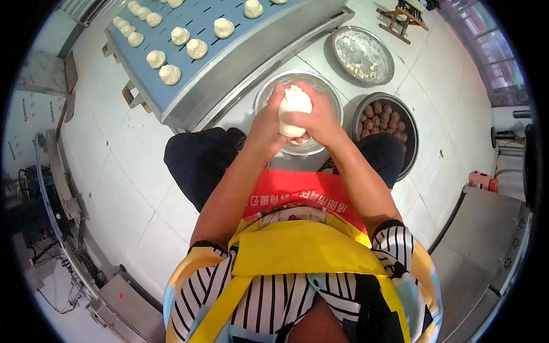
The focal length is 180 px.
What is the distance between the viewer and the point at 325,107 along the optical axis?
0.799 feet

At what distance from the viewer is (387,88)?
0.793 meters

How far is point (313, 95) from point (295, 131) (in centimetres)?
6.4

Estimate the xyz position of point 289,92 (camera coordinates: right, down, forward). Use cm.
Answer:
(2.9, -11.2, 23.5)

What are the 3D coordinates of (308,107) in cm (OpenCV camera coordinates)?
(5.8, -9.4, 24.7)

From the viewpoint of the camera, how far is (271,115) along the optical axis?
0.251 meters

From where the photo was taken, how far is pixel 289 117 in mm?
234

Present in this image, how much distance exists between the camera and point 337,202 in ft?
1.544

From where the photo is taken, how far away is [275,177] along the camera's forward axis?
50.8 cm

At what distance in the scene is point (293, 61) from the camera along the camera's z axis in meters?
0.820

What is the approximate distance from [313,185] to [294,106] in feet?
1.021

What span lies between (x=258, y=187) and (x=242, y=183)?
0.647 feet

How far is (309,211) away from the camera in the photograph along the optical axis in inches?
15.49

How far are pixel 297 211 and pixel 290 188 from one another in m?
0.107

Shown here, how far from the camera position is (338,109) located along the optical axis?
0.713m

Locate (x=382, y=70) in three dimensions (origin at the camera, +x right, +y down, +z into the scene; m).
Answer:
(0.656, -0.581, 0.737)
